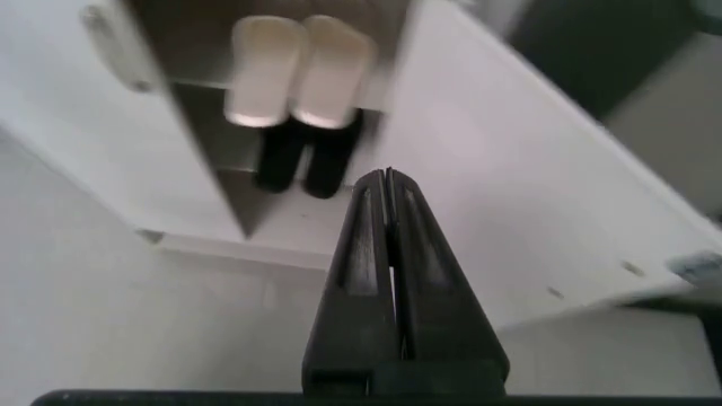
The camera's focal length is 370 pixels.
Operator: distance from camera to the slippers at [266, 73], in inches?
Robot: 19.1 in
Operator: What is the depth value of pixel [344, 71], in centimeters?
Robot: 48.7 cm
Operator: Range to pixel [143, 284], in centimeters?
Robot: 89.9 cm
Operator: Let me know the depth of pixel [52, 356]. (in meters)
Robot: 0.824 m
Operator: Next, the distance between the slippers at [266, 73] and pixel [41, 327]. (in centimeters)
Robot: 84.9 cm
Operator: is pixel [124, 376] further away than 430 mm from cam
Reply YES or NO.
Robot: YES
